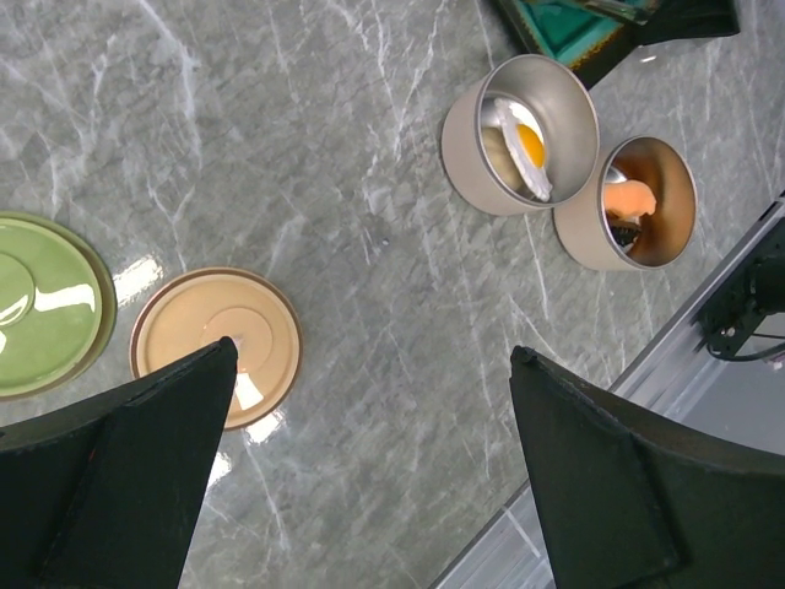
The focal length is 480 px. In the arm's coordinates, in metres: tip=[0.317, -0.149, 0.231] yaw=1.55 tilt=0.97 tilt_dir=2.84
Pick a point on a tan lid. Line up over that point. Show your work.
Tan lid: pixel (253, 323)
Spot straight below the gripper: (274, 331)
Gap right in the picture ≈ -0.015 m
Gap up in the picture ≈ 0.006 m
Picture right, in the arm's axes = (cos(yaw), sin(yaw)) = (cos(1.55), sin(1.55)) = (0.021, 1.000)
Picture up, in the arm's axes = (-sin(yaw), cos(yaw)) = (-1.000, 0.021)
Move = gap right × picture right + gap up × picture up = -0.015 × (0.021, 1.000) + 0.006 × (-1.000, 0.021) = (-0.006, -0.015) m
Goal = tip + move = (0.317, -0.149) + (-0.006, -0.015) = (0.311, -0.164) m
Distance to move = √((-0.006)² + (-0.015)²) = 0.016 m
Lined up before moving (within 0.02 m)? 0.016 < 0.02, so yes
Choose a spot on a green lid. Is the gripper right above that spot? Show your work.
Green lid: pixel (43, 308)
Spot straight below the gripper: (274, 331)
Gap right in the picture ≈ -0.140 m
Gap up in the picture ≈ 0.014 m
Picture right, in the arm's axes = (cos(yaw), sin(yaw)) = (cos(1.55), sin(1.55)) = (0.021, 1.000)
Picture up, in the arm's axes = (-sin(yaw), cos(yaw)) = (-1.000, 0.021)
Move = gap right × picture right + gap up × picture up = -0.140 × (0.021, 1.000) + 0.014 × (-1.000, 0.021) = (-0.017, -0.140) m
Goal = tip + move = (0.317, -0.149) + (-0.017, -0.140) = (0.300, -0.289) m
Distance to move = √((-0.017)² + (-0.140)²) = 0.141 m
Lined up (within 0.02 m)? 0.141 ≥ 0.02, so no
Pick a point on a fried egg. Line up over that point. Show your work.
Fried egg: pixel (530, 147)
Spot straight below the gripper: (274, 331)
Gap right in the picture ≈ 0.188 m
Gap up in the picture ≈ 0.145 m
Picture right, in the arm's axes = (cos(yaw), sin(yaw)) = (cos(1.55), sin(1.55)) = (0.021, 1.000)
Picture up, in the arm's axes = (-sin(yaw), cos(yaw)) = (-1.000, 0.021)
Move = gap right × picture right + gap up × picture up = 0.188 × (0.021, 1.000) + 0.145 × (-1.000, 0.021) = (-0.141, 0.191) m
Goal = tip + move = (0.317, -0.149) + (-0.141, 0.191) = (0.176, 0.042) m
Distance to move = √((-0.141)² + 0.191²) = 0.237 m
Lined up before moving (within 0.02 m)? 0.237 ≥ 0.02, so no
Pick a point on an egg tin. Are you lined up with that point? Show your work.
Egg tin: pixel (460, 147)
Spot straight below the gripper: (274, 331)
Gap right in the picture ≈ 0.134 m
Gap up in the picture ≈ 0.142 m
Picture right, in the arm's axes = (cos(yaw), sin(yaw)) = (cos(1.55), sin(1.55)) = (0.021, 1.000)
Picture up, in the arm's axes = (-sin(yaw), cos(yaw)) = (-1.000, 0.021)
Move = gap right × picture right + gap up × picture up = 0.134 × (0.021, 1.000) + 0.142 × (-1.000, 0.021) = (-0.139, 0.137) m
Goal = tip + move = (0.317, -0.149) + (-0.139, 0.137) = (0.178, -0.012) m
Distance to move = √((-0.139)² + 0.137²) = 0.195 m
Lined up (within 0.02 m)? 0.195 ≥ 0.02, so no
